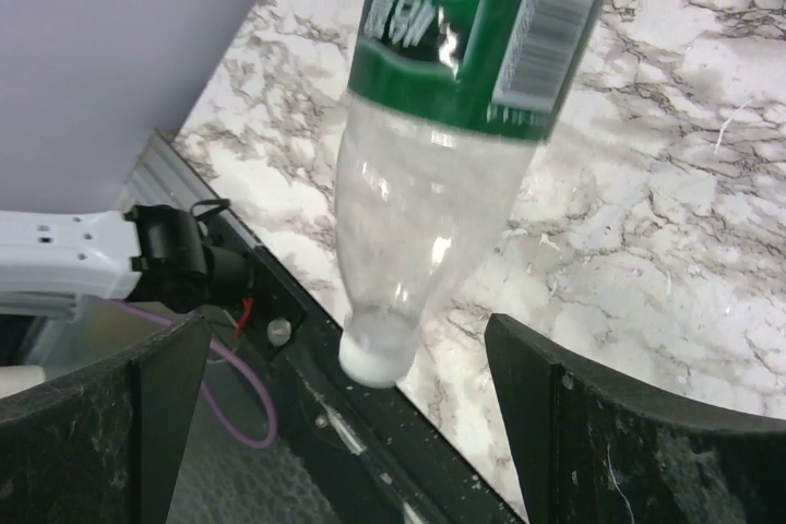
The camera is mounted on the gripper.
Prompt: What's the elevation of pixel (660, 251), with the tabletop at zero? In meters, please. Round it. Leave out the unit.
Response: 0.00

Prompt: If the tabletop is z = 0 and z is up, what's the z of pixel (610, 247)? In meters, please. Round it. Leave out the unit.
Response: 0.00

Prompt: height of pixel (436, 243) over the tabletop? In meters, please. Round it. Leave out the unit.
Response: 0.25

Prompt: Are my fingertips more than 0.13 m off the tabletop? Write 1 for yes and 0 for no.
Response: 1

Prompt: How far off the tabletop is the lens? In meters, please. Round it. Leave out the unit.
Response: 0.38

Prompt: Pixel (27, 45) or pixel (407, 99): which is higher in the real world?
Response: pixel (407, 99)

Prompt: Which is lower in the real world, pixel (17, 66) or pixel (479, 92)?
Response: pixel (17, 66)

